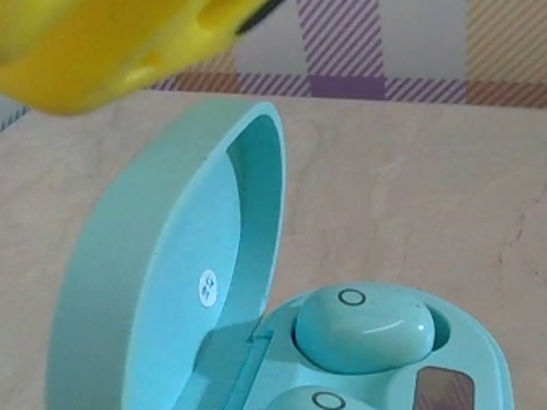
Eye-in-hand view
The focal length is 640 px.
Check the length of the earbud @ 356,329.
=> about 2.1 centimetres
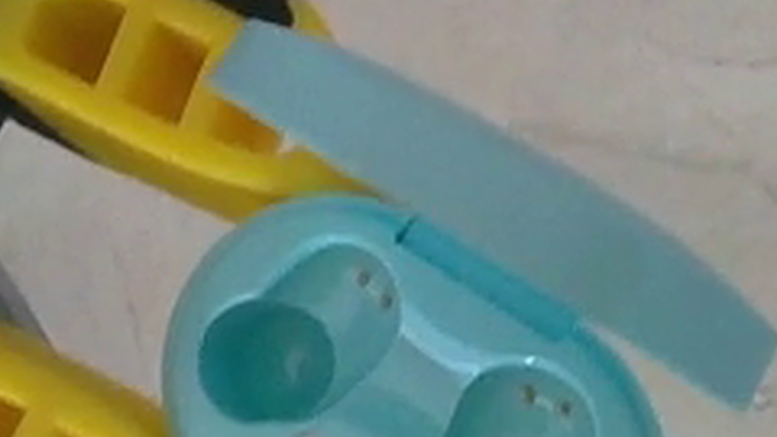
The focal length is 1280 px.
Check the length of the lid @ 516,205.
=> about 5.5 centimetres
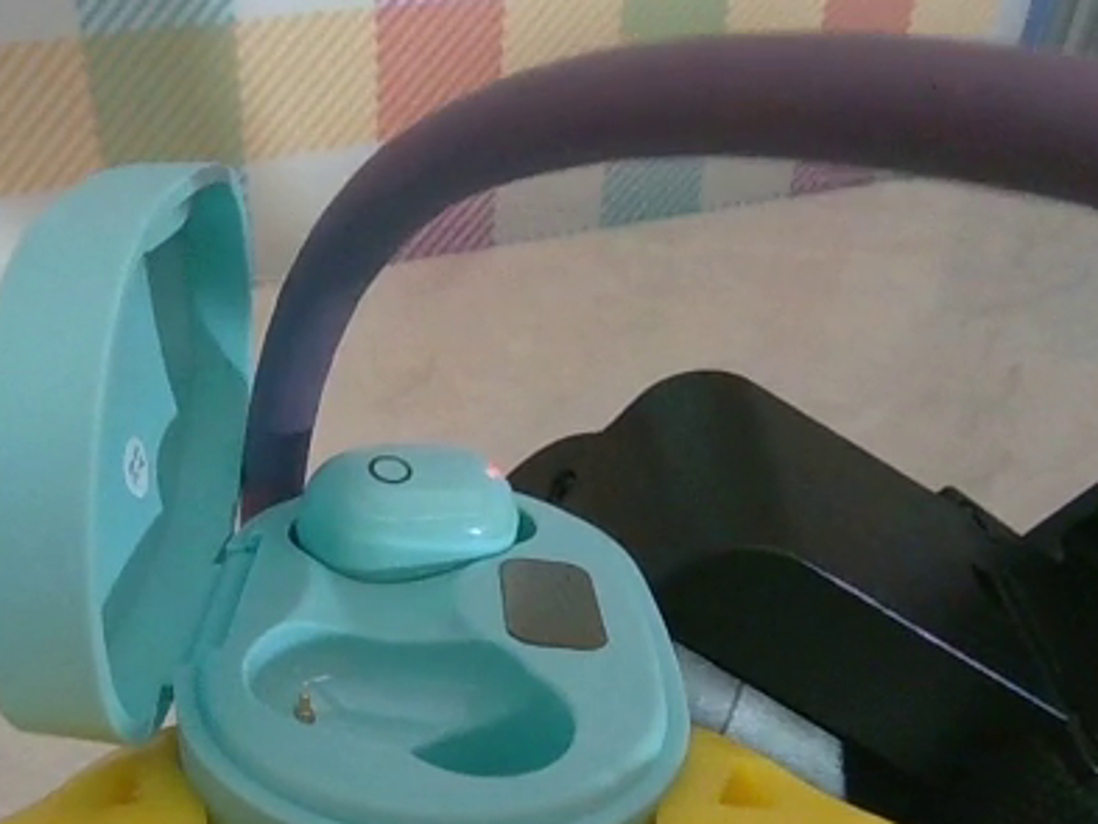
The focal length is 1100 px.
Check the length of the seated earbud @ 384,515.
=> about 2.0 centimetres
